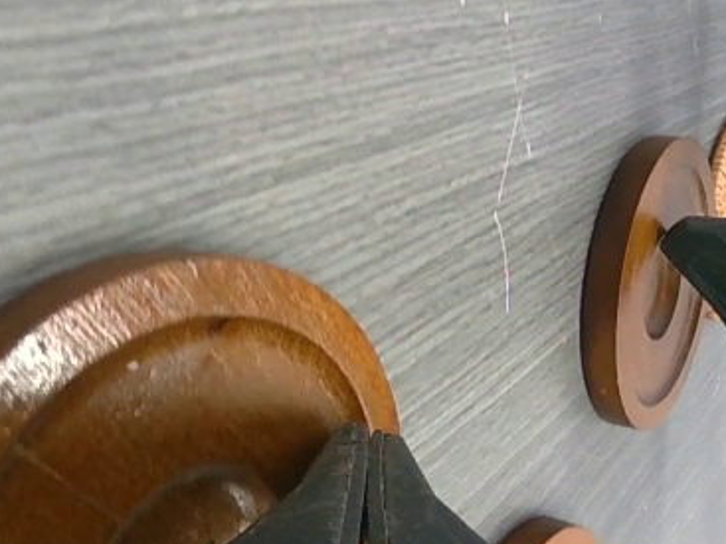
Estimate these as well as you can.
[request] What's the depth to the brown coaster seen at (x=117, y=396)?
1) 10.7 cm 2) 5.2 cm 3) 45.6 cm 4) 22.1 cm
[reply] 1
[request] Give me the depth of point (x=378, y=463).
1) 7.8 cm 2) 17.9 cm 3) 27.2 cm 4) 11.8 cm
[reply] 4
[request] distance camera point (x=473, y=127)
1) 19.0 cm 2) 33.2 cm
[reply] 1
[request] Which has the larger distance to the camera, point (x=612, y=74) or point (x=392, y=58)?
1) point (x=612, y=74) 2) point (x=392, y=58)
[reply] 1
